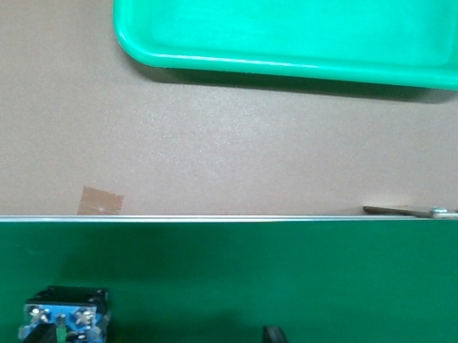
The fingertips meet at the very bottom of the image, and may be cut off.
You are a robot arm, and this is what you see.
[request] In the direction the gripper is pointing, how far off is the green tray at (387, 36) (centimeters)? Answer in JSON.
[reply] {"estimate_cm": 9.7}
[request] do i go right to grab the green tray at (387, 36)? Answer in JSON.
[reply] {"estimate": true}
